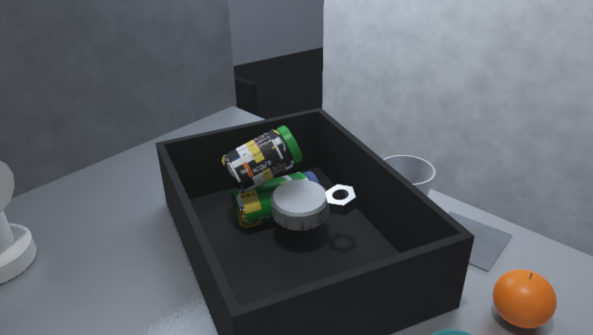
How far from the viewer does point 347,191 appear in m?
0.71

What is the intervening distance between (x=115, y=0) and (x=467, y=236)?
72.2cm

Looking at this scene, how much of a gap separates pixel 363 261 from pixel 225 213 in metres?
0.25

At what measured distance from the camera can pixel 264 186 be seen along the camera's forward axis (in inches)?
30.96

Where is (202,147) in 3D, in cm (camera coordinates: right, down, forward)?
(-15.8, -3.4, 83.3)

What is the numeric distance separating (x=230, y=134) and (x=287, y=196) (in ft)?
0.58

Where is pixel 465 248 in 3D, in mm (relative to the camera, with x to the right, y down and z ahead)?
(200, 97, 603)

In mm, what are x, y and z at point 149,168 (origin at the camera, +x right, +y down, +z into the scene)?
(-287, 3, 966)

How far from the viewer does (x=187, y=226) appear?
66.4 cm

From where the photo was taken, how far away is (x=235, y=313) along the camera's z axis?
0.50 m

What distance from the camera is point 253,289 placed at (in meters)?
0.69

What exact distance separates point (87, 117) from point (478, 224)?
722 millimetres

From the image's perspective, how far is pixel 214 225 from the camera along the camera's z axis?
0.81m

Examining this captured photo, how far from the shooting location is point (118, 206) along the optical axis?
859 millimetres

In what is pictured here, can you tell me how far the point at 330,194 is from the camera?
2.325 feet

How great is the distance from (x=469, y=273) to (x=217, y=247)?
1.203 ft

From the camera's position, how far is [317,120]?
0.91 metres

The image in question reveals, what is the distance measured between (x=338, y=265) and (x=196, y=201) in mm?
285
